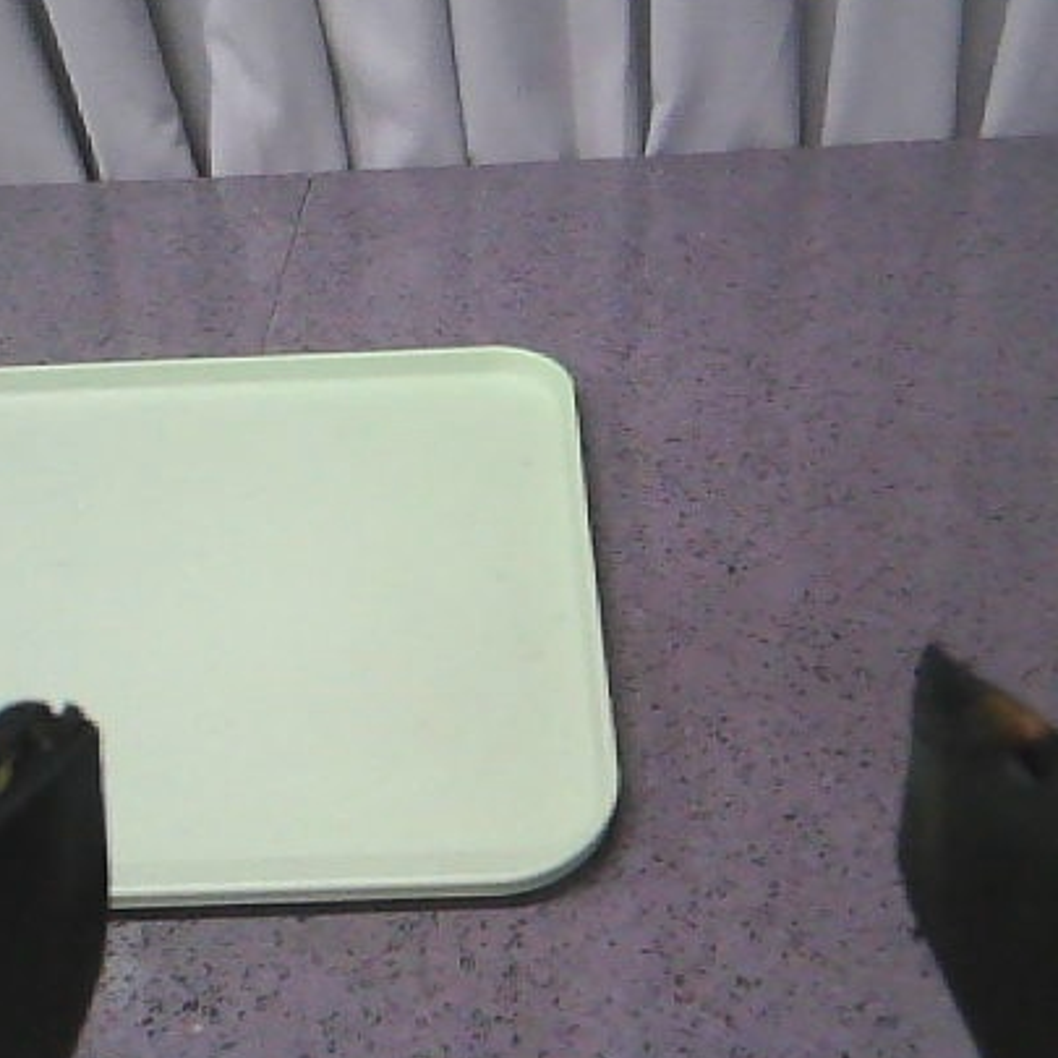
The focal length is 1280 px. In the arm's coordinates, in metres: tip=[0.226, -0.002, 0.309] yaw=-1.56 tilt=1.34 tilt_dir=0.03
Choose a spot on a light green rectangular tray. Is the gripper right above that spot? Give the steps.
Light green rectangular tray: pixel (304, 573)
Where the gripper would land: below the picture
Error right in the picture ≈ -0.078 m
Error up in the picture ≈ 0.263 m
Picture right, in the arm's axes = (cos(yaw), sin(yaw)) = (cos(-1.56), sin(-1.56)) = (0.011, -1.000)
Picture up, in the arm's axes = (-sin(yaw), cos(yaw)) = (1.000, 0.011)
Move = error right · picture right + error up · picture up = -0.078 · (0.011, -1.000) + 0.263 · (1.000, 0.011) = (0.262, 0.081) m
Goal = tip + move = (0.226, -0.002) + (0.262, 0.081) = (0.488, 0.079) m
Distance to move = √(0.262² + 0.081²) = 0.274 m
Lined up (within 0.02 m)? 0.274 ≥ 0.02, so no
